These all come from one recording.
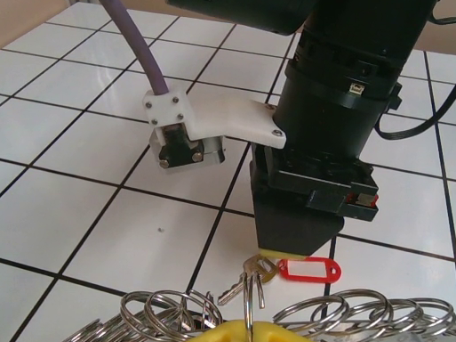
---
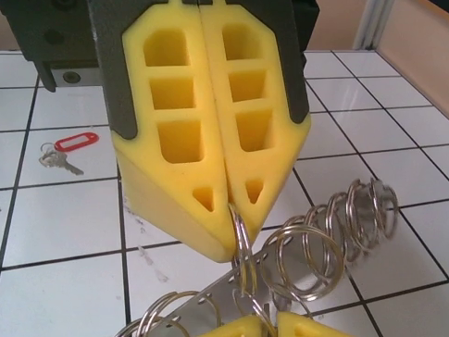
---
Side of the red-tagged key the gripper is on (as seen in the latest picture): right
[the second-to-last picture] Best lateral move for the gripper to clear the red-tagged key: left.
